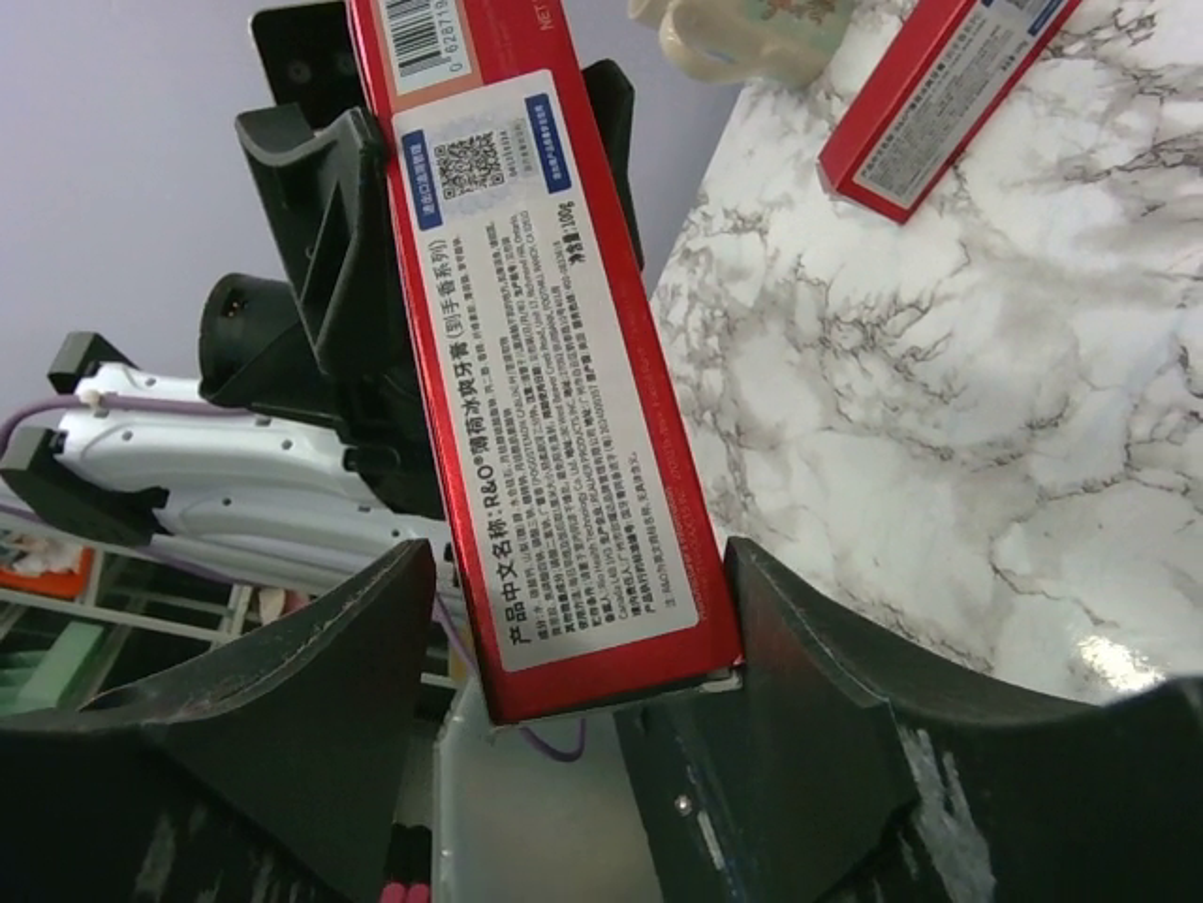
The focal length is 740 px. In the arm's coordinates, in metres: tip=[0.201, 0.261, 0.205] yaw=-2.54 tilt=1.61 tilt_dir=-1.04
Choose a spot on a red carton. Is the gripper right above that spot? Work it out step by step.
Red carton: pixel (587, 554)
Spot straight below the gripper: (1181, 729)
Gap right in the image ~ 0.016 m (measured parallel to the ground, though from here the point appears left of the landing spot)
Gap up in the image ~ -0.014 m (measured parallel to the ground, though from here the point appears above the landing spot)
Image right, in the arm's axes = (cos(yaw), sin(yaw)) = (cos(-2.54), sin(-2.54)) = (-0.824, -0.566)
Image up, in the arm's axes = (-sin(yaw), cos(yaw)) = (0.566, -0.824)
Move = gap right * image right + gap up * image up = 0.016 * (-0.824, -0.566) + (-0.014) * (0.566, -0.824) = (-0.021, 0.002) m
New position = tip + move = (0.201, 0.261) + (-0.021, 0.002) = (0.180, 0.263) m
Length of the move = sqrt((-0.021)**2 + 0.002**2) = 0.021 m
Lined up (within 0.02 m)? 0.021 >= 0.02, so no
